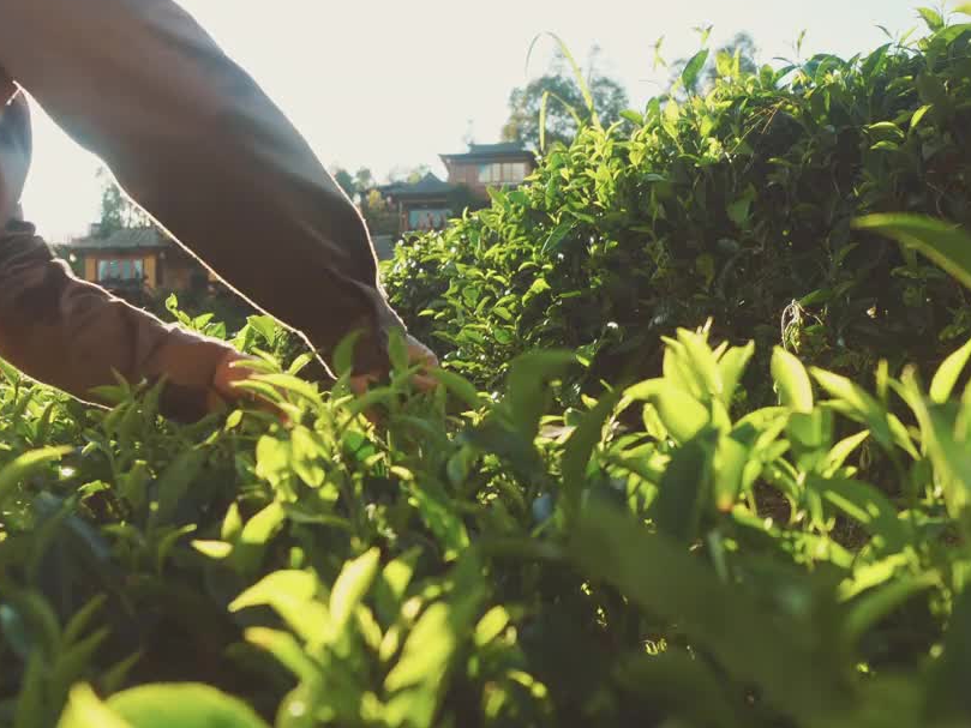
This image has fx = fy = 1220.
If I'm looking through this camera, how far away is the green tea leaf located at x=711, y=609? No need to be exact. Say it as you would aloud.
twenty-nine centimetres
